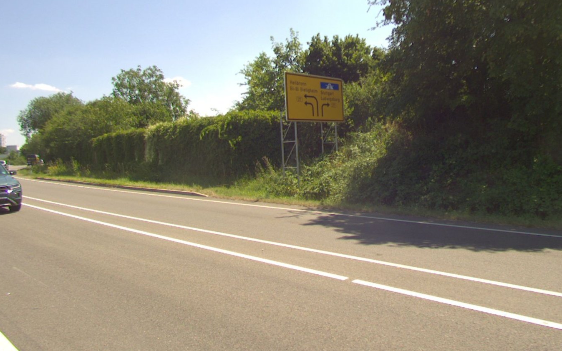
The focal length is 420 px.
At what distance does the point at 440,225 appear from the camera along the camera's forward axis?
28.9 ft

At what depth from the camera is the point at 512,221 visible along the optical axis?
8.62 metres

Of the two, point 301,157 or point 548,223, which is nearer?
point 548,223

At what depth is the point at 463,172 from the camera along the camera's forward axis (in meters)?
12.3

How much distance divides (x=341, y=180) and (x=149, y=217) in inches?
261

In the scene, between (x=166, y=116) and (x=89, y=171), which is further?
(x=166, y=116)

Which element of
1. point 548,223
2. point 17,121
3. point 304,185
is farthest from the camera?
point 17,121

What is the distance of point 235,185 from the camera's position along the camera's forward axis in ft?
58.8

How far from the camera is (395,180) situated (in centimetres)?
1256

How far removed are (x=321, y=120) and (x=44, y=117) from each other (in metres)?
63.1

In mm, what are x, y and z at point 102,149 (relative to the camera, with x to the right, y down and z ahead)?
(-13686, -2008, 32804)

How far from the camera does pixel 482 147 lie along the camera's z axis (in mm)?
13341

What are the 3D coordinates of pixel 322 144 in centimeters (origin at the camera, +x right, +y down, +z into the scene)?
(174, -125, 1732)

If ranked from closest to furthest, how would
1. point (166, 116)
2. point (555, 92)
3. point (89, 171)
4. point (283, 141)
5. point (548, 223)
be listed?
point (548, 223), point (555, 92), point (283, 141), point (89, 171), point (166, 116)

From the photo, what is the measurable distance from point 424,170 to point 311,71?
10.2 m

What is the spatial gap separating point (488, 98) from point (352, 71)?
309 inches

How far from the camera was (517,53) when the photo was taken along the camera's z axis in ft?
33.0

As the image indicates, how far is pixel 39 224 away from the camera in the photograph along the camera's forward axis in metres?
10.4

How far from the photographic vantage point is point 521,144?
11880 mm

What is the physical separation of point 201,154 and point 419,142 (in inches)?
409

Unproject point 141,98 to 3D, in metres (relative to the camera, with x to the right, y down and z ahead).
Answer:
(-16.27, -8.83, 49.32)

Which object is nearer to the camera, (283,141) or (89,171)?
(283,141)

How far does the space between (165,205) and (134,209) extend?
45.0 inches
